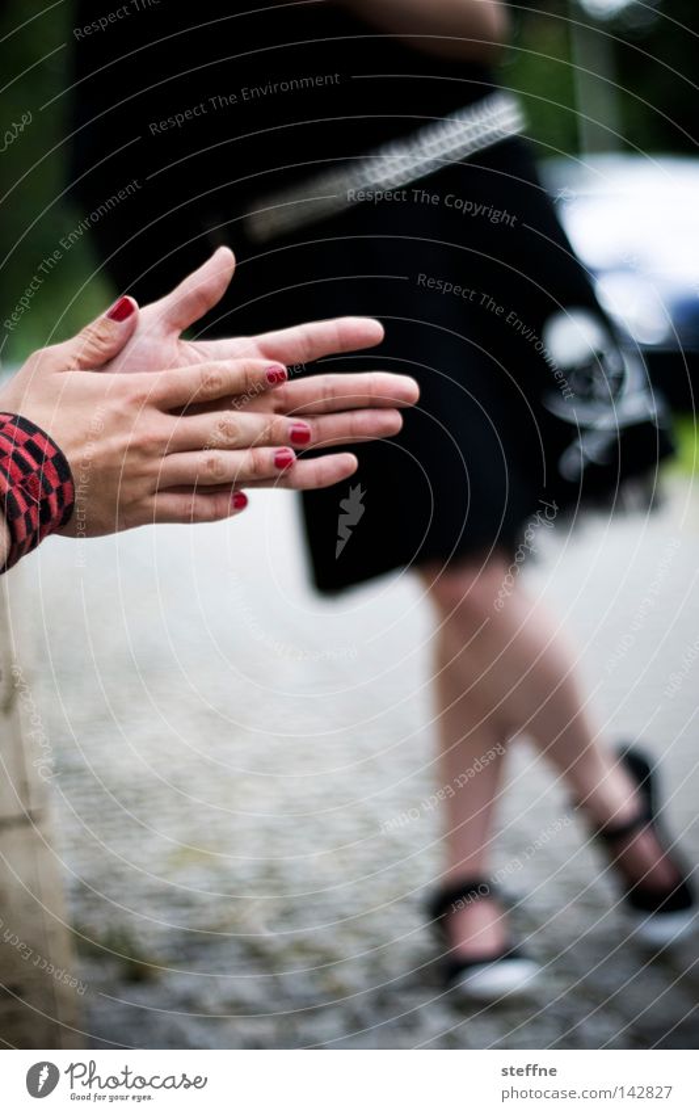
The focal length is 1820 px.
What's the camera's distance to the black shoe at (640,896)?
Depth: 1919 mm.

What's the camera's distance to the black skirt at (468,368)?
Depth: 1839 mm.

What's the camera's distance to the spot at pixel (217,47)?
Depth: 1756 mm.

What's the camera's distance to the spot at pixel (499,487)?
Depth: 1834 mm.

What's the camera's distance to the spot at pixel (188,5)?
Depth: 1789 mm.

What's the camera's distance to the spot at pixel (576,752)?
Depth: 1886 mm.

